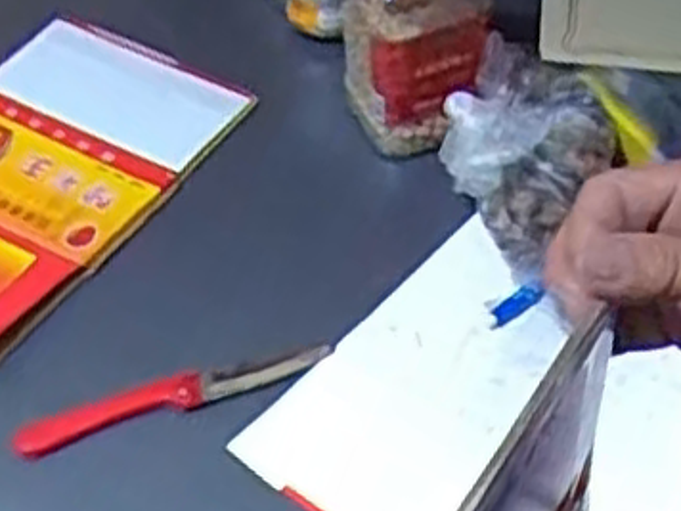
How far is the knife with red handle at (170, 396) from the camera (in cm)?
77.2
